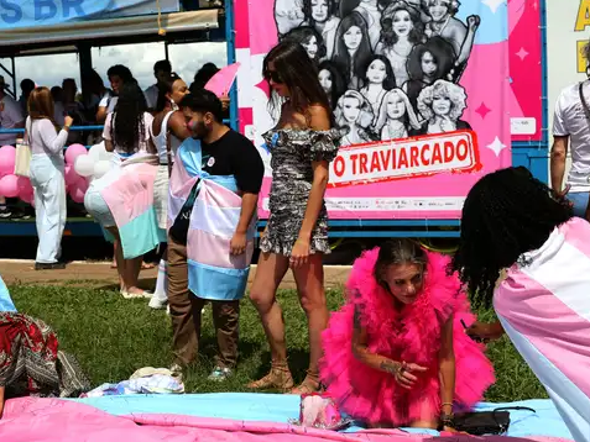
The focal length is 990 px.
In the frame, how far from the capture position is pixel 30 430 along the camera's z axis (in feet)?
14.2

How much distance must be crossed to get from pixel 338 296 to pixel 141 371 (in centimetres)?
252

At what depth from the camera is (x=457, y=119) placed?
331 inches

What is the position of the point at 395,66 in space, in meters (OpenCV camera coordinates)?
(0.87, -1.34, 8.54)

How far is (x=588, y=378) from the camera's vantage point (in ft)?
9.58

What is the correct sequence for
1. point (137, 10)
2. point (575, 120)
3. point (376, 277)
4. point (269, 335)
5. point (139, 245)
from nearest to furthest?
point (376, 277)
point (269, 335)
point (575, 120)
point (139, 245)
point (137, 10)

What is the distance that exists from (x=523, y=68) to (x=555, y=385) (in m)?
5.52

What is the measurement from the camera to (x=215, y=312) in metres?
5.69

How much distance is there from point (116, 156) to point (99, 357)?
2.50 metres

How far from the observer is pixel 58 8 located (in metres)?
9.97

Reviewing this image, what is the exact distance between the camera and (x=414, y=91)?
8.51 metres

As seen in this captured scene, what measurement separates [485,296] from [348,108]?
5716 millimetres

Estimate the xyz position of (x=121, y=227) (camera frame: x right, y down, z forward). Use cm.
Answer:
(-138, 5, 781)

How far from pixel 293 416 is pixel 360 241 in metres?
4.81

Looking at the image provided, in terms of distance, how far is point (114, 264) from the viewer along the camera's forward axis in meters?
9.57

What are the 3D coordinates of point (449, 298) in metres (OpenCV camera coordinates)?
(0.66, 0.33, 4.24)

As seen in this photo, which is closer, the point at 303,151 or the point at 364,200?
the point at 303,151

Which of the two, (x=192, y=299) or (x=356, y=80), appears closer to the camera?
(x=192, y=299)

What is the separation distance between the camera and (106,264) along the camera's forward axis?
9.59 meters

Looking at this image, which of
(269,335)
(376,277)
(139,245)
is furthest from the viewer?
(139,245)

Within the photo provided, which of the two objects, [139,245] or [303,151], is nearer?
[303,151]

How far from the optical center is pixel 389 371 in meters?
4.15

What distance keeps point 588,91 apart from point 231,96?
3.90 metres
